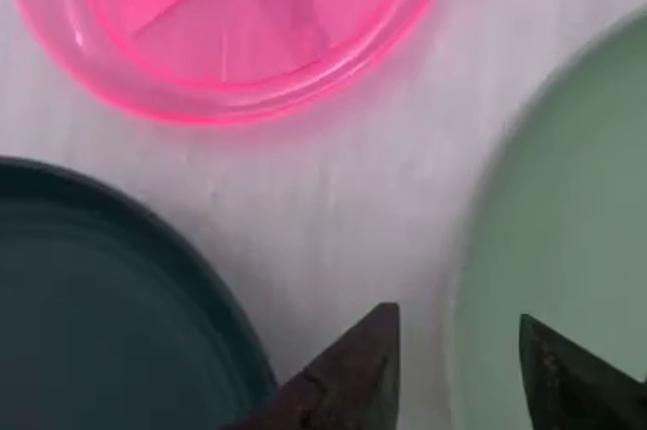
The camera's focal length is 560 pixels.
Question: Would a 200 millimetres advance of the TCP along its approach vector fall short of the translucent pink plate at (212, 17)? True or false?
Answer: false

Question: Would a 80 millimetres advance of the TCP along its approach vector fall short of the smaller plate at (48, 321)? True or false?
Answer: false

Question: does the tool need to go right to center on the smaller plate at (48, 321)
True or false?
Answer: false

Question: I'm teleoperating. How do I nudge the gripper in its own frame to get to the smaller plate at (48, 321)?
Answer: 122 millimetres to the left, 34 millimetres down and 57 millimetres forward

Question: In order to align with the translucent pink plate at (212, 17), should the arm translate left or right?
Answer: left

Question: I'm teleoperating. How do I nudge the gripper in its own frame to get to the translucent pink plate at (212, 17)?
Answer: 76 millimetres to the left, 57 millimetres up and 109 millimetres forward

